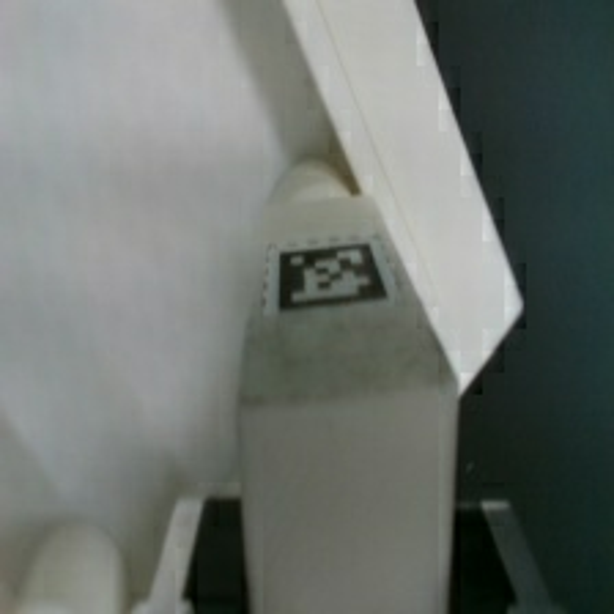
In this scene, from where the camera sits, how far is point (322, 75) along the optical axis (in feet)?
0.388

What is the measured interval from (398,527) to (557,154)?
0.435ft

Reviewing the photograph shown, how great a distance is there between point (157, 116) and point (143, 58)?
0.010 metres

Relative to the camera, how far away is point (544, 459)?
0.606 ft

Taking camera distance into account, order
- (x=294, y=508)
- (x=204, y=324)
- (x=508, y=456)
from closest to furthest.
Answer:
(x=294, y=508)
(x=204, y=324)
(x=508, y=456)

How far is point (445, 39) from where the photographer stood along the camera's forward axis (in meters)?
0.148

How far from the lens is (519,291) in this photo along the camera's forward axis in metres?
0.169

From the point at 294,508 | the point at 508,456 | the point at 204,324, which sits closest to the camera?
the point at 294,508

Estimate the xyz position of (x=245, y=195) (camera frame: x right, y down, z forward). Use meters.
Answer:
(-0.023, -0.020, 0.148)

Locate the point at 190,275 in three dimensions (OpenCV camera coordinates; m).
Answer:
(-0.042, -0.005, 0.151)

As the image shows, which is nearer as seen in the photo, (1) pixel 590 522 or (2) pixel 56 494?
(2) pixel 56 494

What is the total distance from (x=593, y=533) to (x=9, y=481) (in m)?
0.240

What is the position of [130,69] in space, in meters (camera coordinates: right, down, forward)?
(-0.057, -0.041, 0.137)

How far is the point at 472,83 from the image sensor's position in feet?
0.499

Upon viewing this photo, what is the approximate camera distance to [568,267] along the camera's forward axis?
16.9 centimetres

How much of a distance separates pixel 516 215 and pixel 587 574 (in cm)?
10.8

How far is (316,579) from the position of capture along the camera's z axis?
2.59 inches

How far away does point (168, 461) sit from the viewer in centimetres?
16.3

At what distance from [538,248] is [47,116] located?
0.174 m

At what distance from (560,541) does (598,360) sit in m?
0.049

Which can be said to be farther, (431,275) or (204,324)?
(204,324)

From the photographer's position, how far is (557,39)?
153 millimetres

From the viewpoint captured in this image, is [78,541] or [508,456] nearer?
[78,541]
